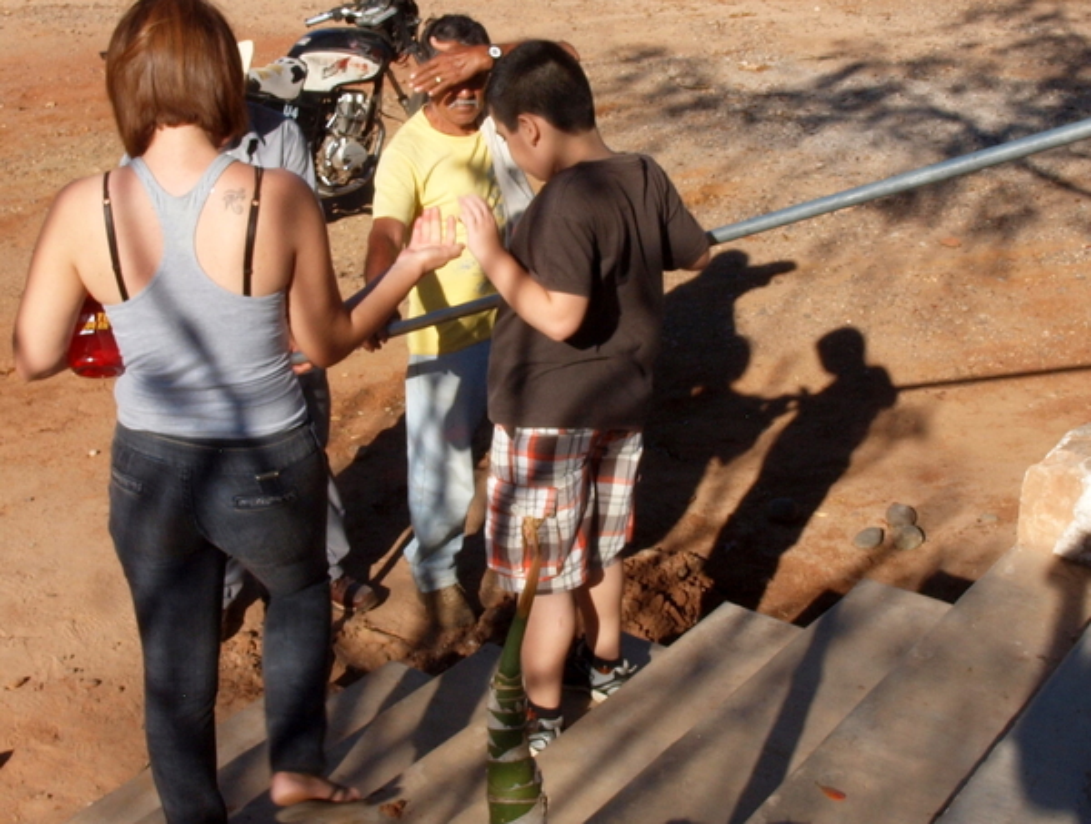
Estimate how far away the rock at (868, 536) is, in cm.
468.8
